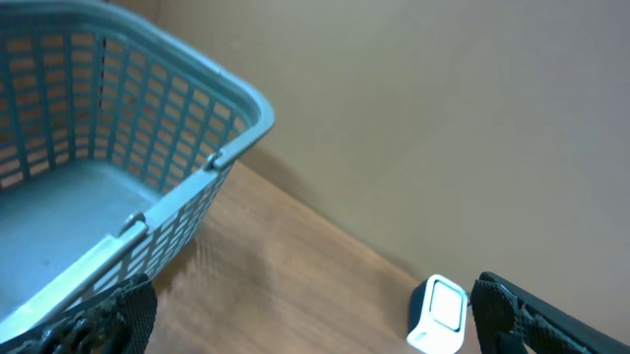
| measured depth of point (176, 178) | 0.527 m |
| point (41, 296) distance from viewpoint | 0.161 m |
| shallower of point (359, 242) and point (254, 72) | point (254, 72) |
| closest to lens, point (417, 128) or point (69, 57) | point (69, 57) |
